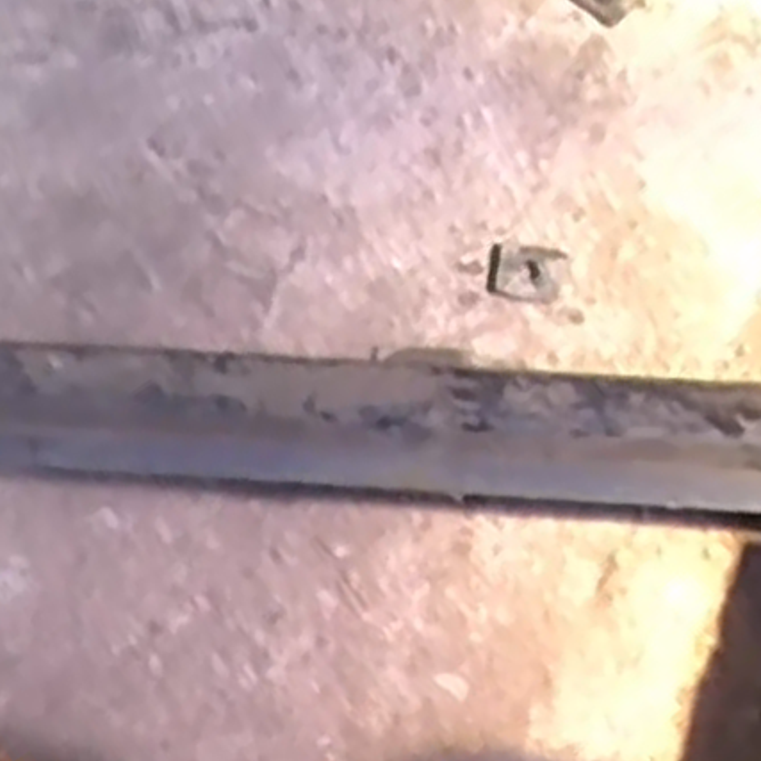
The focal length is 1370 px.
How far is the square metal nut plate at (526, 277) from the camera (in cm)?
73.0
